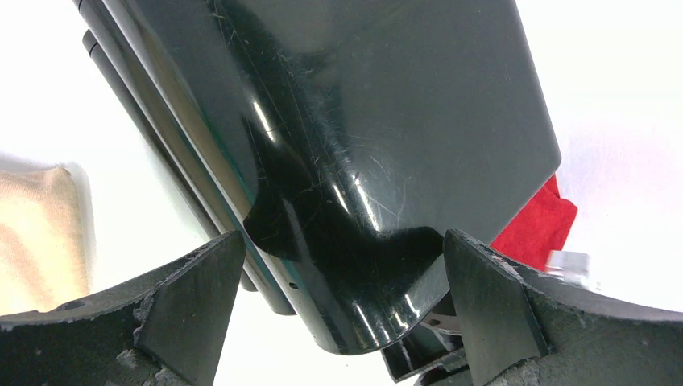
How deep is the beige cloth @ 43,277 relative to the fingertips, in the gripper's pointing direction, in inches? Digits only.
0.4
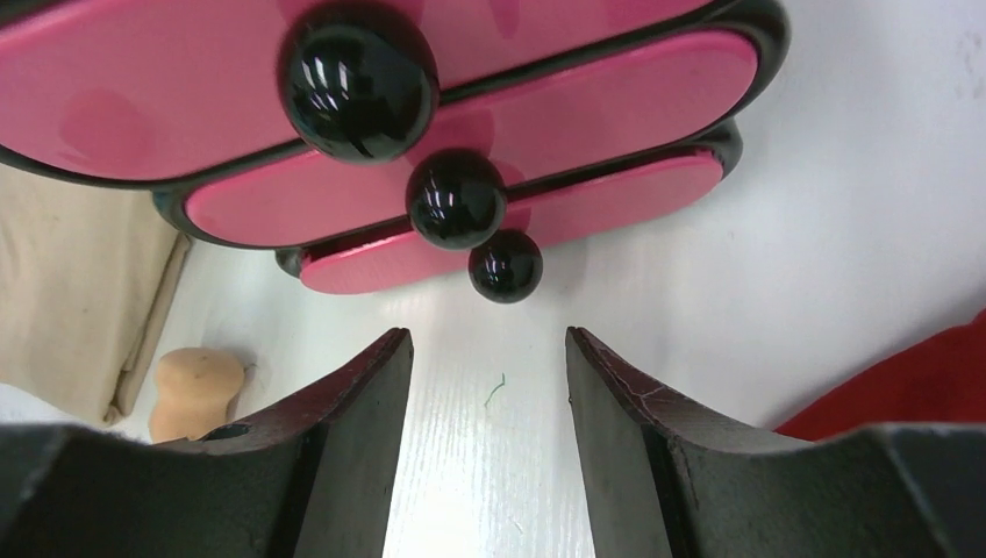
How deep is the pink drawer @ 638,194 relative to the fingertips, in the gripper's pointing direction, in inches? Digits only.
2.6
